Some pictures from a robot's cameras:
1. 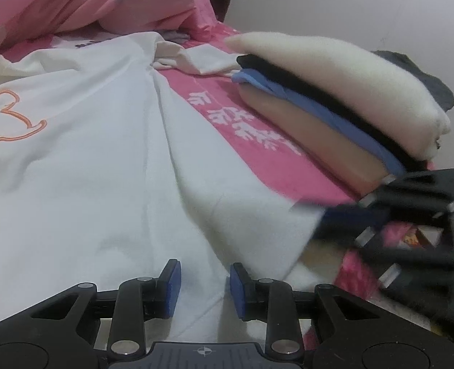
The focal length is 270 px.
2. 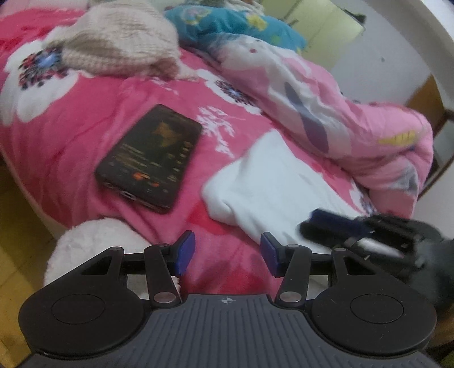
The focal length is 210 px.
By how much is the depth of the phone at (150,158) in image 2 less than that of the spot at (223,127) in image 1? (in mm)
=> 124 mm.
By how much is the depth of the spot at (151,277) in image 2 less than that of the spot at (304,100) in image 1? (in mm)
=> 241 mm.
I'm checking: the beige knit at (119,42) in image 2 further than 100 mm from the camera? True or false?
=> True.
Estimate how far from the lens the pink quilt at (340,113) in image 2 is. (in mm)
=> Roughly 480 mm.
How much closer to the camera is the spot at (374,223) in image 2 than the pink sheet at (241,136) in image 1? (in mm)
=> 157 mm.
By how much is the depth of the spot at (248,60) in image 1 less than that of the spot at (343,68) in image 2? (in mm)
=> 1520 mm.
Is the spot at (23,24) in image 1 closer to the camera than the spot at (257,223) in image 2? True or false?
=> False.
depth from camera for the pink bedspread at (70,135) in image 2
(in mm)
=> Roughly 159 mm.
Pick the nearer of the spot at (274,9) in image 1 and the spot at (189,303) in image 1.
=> The spot at (189,303) in image 1.
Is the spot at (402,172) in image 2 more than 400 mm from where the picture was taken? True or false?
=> True.
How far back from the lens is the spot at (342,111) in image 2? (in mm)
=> Roughly 480 mm.
